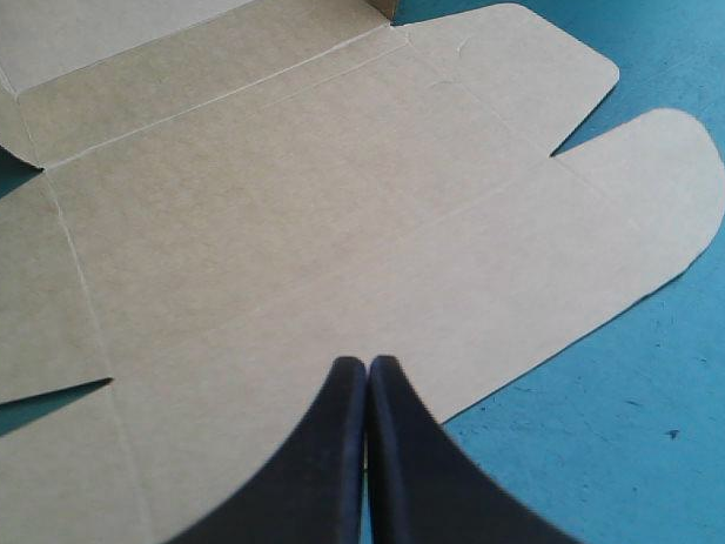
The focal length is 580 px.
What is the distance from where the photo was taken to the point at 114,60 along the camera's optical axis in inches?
17.51

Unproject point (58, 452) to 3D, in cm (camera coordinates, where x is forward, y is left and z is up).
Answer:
(27.0, 13.9, -8.2)

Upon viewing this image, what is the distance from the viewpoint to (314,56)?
436 millimetres

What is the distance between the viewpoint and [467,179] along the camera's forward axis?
14.03 inches

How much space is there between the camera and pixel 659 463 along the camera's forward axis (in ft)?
0.840

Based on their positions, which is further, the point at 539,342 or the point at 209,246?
the point at 209,246

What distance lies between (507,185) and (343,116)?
12.2 cm

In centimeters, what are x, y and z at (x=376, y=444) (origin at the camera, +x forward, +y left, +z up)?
(9.4, -0.2, -2.7)

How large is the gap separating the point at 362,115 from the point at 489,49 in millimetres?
117

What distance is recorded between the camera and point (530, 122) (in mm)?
383

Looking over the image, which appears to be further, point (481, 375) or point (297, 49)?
point (297, 49)

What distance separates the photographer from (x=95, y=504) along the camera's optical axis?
0.257 meters

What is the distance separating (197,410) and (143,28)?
340 mm

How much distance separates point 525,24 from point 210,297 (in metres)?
0.323

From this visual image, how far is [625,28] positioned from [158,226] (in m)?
0.369

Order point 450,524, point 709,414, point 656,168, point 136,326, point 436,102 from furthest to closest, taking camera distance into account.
1. point 436,102
2. point 656,168
3. point 136,326
4. point 709,414
5. point 450,524

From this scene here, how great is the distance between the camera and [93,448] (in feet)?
0.889

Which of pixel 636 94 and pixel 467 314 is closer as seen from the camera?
pixel 467 314

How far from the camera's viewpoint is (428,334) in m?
0.296

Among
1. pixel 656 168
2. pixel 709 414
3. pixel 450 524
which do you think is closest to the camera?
pixel 450 524

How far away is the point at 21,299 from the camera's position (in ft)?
1.051

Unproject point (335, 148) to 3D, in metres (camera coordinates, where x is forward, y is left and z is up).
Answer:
(0.378, 0.018, 0.081)

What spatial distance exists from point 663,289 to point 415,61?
0.774ft
